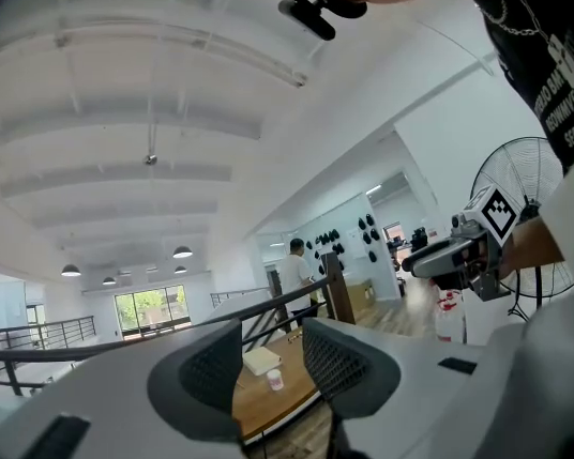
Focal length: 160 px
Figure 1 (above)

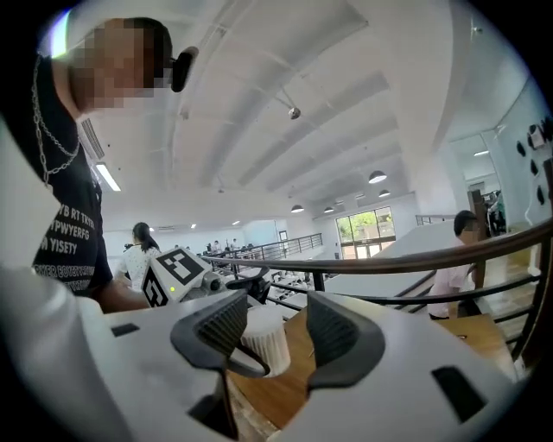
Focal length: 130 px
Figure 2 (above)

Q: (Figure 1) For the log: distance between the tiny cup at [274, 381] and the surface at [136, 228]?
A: 17.5 ft
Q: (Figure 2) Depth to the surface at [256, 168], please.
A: 13.7 ft
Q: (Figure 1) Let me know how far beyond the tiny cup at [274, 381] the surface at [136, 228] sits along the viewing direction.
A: 10.1 ft
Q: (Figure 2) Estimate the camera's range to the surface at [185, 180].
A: 11.8 ft
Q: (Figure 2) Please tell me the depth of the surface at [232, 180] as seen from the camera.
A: 15.6 ft
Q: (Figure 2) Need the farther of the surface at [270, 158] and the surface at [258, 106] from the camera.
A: the surface at [270, 158]
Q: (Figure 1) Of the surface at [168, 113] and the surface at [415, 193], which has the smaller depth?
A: the surface at [168, 113]
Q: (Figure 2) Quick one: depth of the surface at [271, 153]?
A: 11.6 ft
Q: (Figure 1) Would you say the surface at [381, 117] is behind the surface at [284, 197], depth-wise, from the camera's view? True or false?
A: false
